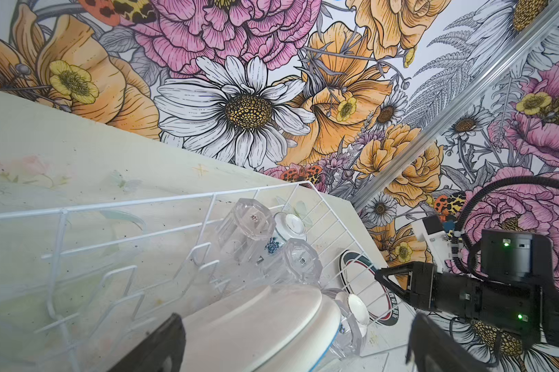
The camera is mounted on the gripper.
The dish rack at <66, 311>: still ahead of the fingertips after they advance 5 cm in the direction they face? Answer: yes
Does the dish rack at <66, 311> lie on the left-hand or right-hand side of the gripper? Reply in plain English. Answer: Left, as far as I can tell.
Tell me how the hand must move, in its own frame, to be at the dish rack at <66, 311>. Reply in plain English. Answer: It's 23.0 cm to the left, 11.1 cm down and 10.0 cm forward.
